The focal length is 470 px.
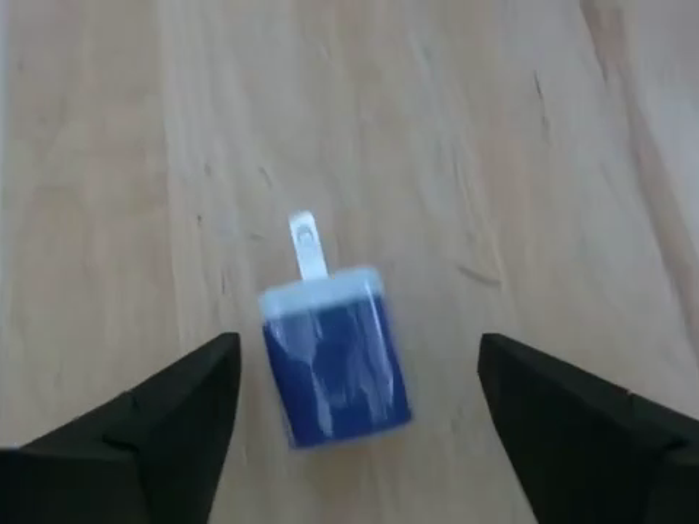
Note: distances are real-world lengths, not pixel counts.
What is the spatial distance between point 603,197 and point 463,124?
4.7 centimetres

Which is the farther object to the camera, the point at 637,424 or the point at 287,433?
the point at 287,433

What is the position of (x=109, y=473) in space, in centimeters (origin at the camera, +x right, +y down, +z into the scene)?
(-2.7, 2.4, 5.0)

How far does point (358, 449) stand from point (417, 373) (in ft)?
0.08

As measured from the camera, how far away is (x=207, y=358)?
87mm

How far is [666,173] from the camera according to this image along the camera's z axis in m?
0.15

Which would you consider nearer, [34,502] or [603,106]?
[34,502]

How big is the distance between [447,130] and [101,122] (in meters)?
0.10

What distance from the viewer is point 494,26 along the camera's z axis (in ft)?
0.52

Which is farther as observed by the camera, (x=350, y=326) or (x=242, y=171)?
(x=242, y=171)

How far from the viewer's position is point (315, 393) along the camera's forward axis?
0.328 ft

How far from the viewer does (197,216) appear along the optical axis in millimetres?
131

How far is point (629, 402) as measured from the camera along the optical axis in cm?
7.5

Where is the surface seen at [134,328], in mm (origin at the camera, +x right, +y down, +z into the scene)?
(-57, 18, 121)

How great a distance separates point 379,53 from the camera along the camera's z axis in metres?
0.15

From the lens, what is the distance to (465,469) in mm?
121

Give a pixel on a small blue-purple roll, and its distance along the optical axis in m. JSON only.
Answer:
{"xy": [335, 357], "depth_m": 0.101}

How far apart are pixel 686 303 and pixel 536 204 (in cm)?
5.0
